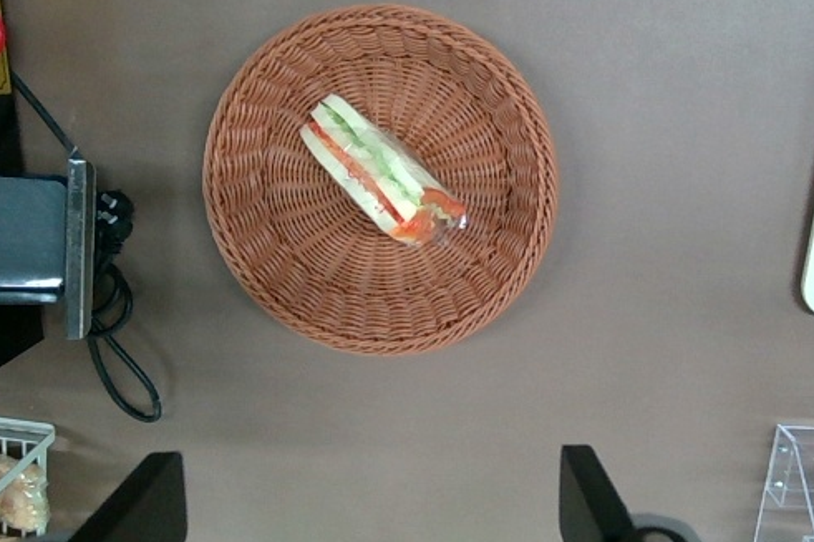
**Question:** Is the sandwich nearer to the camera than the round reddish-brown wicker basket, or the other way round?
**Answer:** sandwich

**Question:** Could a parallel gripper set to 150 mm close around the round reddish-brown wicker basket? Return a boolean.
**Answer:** False

